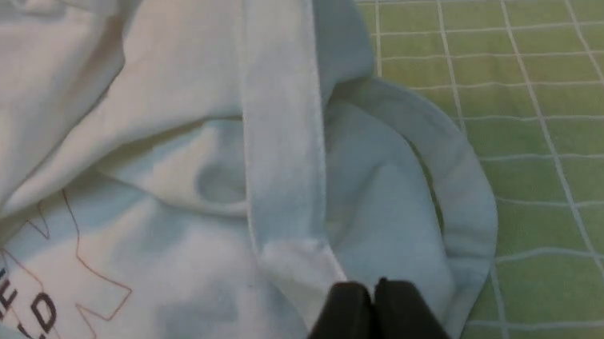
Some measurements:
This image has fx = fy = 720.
The spot at pixel (11, 303) is how far from the spot at pixel (458, 111)? Answer in centimeters. 28.0 centimeters
Say whether the spot at pixel (435, 17) is located less than 100 centimeters from the camera that shot this. yes
From the spot at pixel (78, 157), how far is the spot at pixel (497, 167)? Answer in centimeters. Straight line: 23.9 centimeters.
Can you tell how far the spot at pixel (458, 111) is from the camera? Answer in centimeters. Its depth is about 44.9 centimeters.
Is the spot at pixel (11, 303) at a shallower depth than the spot at pixel (497, 167)? yes
